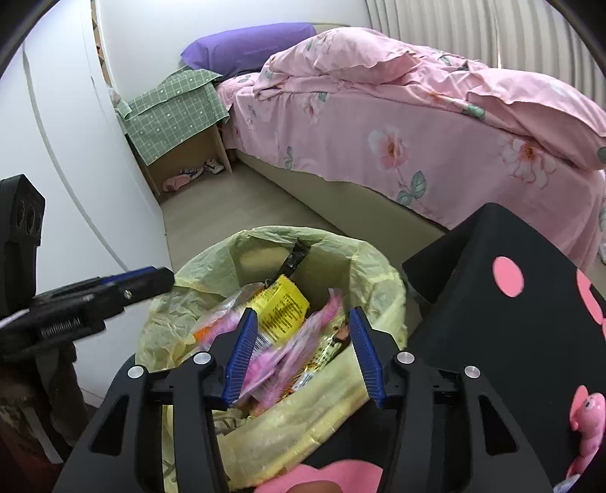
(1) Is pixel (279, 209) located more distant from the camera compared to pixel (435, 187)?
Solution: yes
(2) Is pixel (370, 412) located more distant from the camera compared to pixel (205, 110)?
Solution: no
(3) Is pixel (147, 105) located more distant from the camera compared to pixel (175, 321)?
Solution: yes
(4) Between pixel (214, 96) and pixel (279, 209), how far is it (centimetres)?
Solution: 82.6
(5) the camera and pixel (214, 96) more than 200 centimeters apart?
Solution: no
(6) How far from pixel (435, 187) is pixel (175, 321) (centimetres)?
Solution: 50.6
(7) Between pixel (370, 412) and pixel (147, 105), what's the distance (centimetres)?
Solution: 158.3
